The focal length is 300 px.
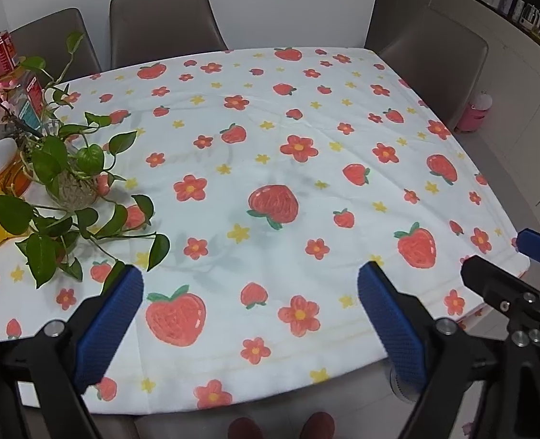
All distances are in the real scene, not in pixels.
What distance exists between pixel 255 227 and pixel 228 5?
3.495 feet

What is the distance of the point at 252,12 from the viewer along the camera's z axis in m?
1.044

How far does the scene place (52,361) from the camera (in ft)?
0.190

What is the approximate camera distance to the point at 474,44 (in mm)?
839

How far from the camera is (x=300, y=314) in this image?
1.220 ft

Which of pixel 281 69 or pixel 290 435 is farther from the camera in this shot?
pixel 290 435

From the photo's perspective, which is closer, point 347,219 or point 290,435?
point 347,219

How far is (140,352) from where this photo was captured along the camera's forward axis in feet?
1.054

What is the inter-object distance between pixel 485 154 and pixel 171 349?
228.1cm

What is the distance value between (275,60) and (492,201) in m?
0.643

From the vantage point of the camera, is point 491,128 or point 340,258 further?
point 491,128

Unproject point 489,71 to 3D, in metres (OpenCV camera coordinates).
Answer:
(1.660, -1.018, 1.510)

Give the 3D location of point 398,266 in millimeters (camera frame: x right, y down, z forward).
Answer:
(196, 74, 417)

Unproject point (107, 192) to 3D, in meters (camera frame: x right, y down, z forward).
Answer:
(-0.275, -0.041, 0.443)

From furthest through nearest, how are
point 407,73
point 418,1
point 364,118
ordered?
point 418,1 → point 407,73 → point 364,118

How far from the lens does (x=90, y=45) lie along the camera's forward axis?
0.820 metres

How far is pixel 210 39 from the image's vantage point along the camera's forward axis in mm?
1004

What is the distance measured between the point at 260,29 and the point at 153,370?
1331 millimetres

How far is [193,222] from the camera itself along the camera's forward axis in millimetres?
429

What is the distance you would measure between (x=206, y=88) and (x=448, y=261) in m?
0.609

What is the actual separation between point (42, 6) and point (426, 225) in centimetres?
145.5

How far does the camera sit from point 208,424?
0.856m

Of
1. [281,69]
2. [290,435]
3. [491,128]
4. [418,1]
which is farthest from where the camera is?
[418,1]
